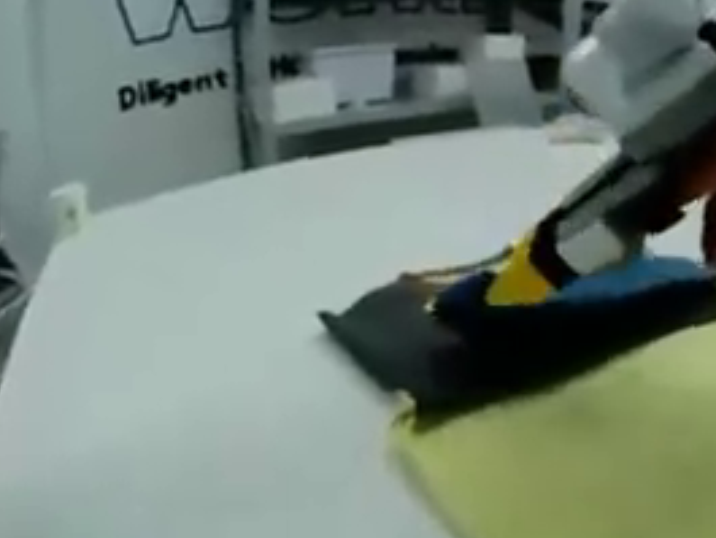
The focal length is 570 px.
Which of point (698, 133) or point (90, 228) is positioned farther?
point (90, 228)

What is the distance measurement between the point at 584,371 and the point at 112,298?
50.1 centimetres

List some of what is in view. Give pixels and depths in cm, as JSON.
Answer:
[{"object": "yellow-green template", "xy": [701, 487], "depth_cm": 24.3}, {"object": "metal shelving rack", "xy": [403, 14], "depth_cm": 282.9}, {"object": "large white table", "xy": [201, 487], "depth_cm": 31.0}, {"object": "garment", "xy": [520, 320], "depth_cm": 40.1}]

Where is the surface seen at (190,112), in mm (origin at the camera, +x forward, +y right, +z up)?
(2582, -824, 737)

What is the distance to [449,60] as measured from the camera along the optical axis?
3.008m

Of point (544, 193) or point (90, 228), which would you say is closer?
point (544, 193)

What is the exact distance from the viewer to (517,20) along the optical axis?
9.889 feet

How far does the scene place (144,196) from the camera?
259.3cm

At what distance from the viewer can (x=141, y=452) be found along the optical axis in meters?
0.349

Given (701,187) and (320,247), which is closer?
(701,187)

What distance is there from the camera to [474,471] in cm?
29.0

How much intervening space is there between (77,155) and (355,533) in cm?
260.3

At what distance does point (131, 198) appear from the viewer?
2573 millimetres

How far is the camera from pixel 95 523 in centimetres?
29.2

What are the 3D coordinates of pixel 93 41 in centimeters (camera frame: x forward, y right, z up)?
(228.9, -127.6, 103.4)

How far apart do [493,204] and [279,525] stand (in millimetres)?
567

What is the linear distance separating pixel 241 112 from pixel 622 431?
261.8 cm

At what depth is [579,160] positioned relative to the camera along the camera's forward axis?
0.992m
